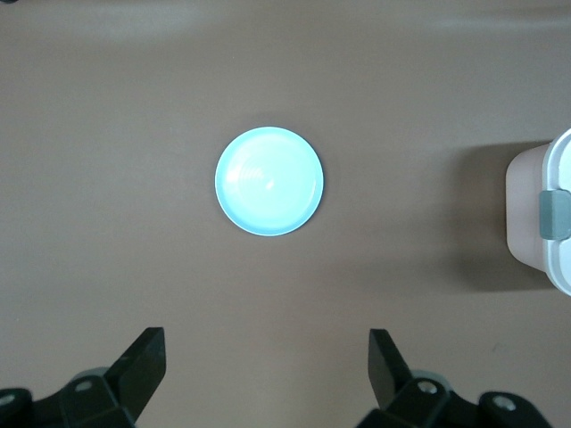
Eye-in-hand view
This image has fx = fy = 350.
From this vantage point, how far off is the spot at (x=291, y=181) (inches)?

23.7 inches

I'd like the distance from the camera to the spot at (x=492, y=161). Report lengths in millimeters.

591 millimeters

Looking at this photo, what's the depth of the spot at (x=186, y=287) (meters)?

0.630 meters

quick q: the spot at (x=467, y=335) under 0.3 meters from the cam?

no

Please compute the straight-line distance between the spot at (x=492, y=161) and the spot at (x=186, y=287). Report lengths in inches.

23.0 inches

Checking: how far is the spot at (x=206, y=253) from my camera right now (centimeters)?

62.4 centimeters

